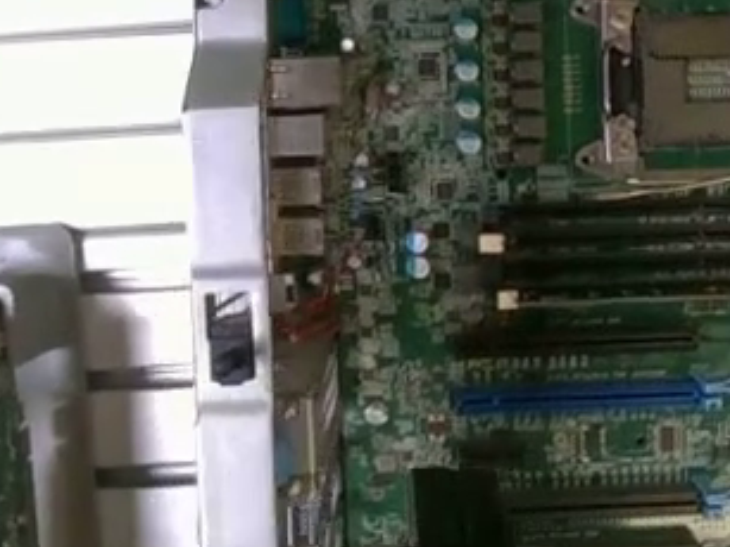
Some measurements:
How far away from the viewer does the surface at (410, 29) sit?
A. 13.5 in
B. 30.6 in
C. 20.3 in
A
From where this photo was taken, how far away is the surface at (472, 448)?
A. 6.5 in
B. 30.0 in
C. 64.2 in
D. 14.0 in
D
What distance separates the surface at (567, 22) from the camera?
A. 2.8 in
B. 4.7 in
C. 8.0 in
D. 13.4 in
D
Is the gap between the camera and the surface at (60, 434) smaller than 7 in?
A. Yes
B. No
B
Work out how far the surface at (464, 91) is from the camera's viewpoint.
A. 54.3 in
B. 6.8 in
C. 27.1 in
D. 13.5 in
D
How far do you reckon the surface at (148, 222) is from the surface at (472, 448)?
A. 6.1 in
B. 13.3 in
A
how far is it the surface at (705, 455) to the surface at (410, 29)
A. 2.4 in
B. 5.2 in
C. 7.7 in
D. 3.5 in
C
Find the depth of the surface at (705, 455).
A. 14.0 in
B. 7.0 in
A
